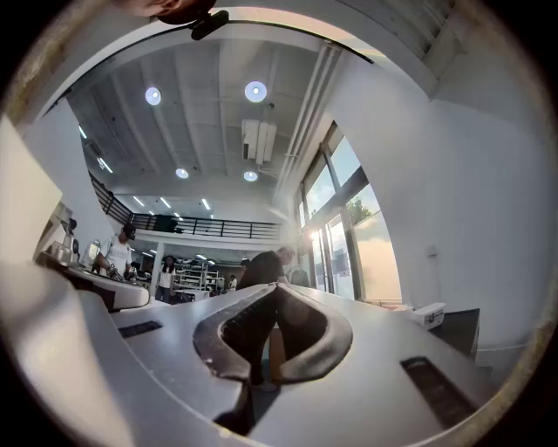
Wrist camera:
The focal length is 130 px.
**How far is the surface at (x=239, y=131) from me, looking through this camera? No need to be exact. Reply in plain English.**
4.1 m or so.

**how far is the surface at (x=323, y=217) from the surface at (x=264, y=216) in real life
No need to be exact. Reply in plain English.**
Roughly 3.5 m in a straight line.

**Which sits closer to the camera, the surface at (x=323, y=217) or the surface at (x=388, y=136), in this frame? Reply in plain English.**
Pretty sure it's the surface at (x=388, y=136).

**Please give distance of the surface at (x=239, y=131) from the surface at (x=189, y=257). No need to be exact. Reply in plain English.**
My estimate is 5.7 m.

**What distance separates the surface at (x=264, y=216) from the camera? No need to be exact. Reply in plain English.**
I'd say 6.1 m.

**What's the distance from my viewpoint to the surface at (x=189, y=257)? No need to be exact. Reply in plain English.**
I'd estimate 5.3 m.

**Estimate the distance from the camera to the surface at (x=286, y=189). No need to be exact. Reply in plain English.**
It's 5.4 m away.

